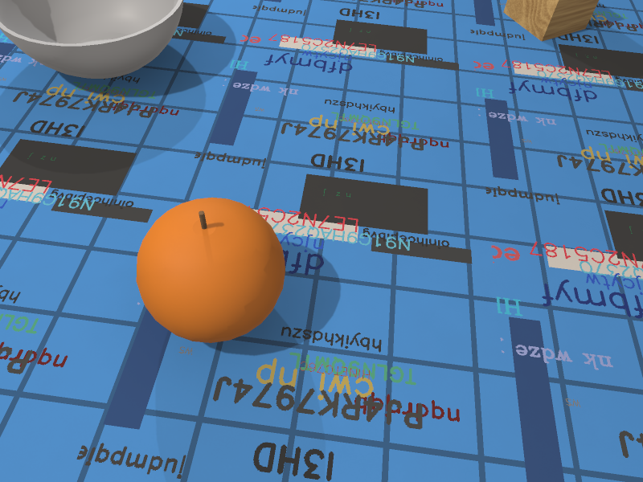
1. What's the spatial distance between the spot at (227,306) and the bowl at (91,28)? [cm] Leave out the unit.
33.5
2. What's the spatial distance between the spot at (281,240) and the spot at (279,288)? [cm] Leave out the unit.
6.9
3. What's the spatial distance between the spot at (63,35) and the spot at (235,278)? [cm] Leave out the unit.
32.3
